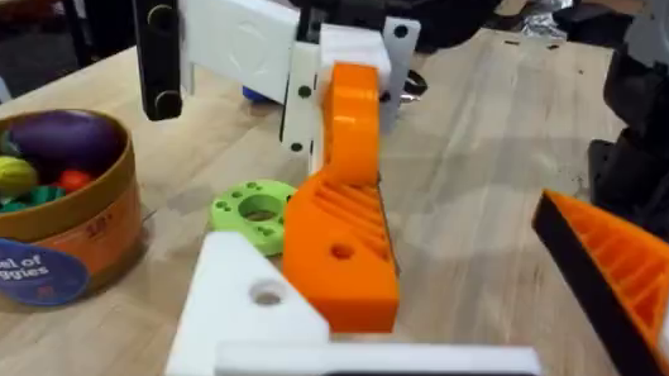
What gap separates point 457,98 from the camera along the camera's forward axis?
2.144 feet

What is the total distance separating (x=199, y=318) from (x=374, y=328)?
5.7 centimetres

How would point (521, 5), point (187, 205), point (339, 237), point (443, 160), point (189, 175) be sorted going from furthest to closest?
point (521, 5)
point (443, 160)
point (189, 175)
point (187, 205)
point (339, 237)

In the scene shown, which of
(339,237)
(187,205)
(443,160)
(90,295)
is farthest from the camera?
(443,160)

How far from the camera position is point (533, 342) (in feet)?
1.11

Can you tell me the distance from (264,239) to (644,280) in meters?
0.27

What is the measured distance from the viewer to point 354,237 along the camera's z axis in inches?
6.47

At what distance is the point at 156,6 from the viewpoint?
30.3 centimetres

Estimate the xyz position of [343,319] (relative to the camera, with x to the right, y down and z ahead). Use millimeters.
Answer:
(3, 42, 147)

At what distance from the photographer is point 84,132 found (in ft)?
1.17

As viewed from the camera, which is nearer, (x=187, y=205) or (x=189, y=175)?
(x=187, y=205)

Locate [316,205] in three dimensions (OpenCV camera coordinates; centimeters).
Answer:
(-0.7, 0.7, 17.5)

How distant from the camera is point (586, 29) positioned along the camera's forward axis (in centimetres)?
144.9

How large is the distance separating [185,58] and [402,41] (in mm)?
163

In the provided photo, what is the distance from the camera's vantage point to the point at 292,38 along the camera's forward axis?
0.28 meters

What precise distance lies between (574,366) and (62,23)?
12.895 feet

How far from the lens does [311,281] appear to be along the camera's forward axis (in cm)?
14.6

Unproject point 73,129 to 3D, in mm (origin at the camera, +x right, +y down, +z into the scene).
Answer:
(-203, -45, 354)

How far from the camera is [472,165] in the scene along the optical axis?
20.40 inches

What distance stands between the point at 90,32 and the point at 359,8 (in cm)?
286.0

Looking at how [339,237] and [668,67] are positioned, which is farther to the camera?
[668,67]

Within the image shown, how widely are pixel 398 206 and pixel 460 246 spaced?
0.07 m

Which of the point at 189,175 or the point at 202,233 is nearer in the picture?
the point at 202,233
